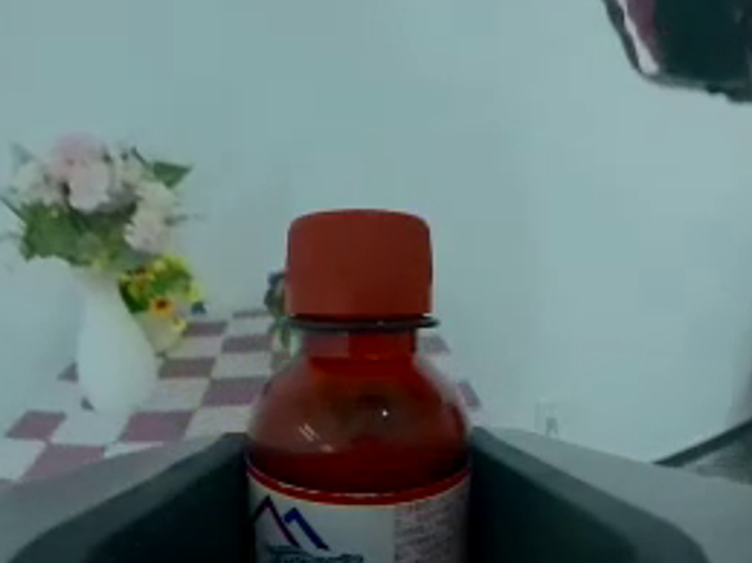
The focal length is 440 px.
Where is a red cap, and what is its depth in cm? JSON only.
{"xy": [355, 265], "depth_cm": 10.2}
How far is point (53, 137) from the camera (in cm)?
71.1
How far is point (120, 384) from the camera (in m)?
0.526
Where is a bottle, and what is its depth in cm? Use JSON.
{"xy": [355, 430], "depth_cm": 9.3}
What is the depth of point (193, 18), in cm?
71.5
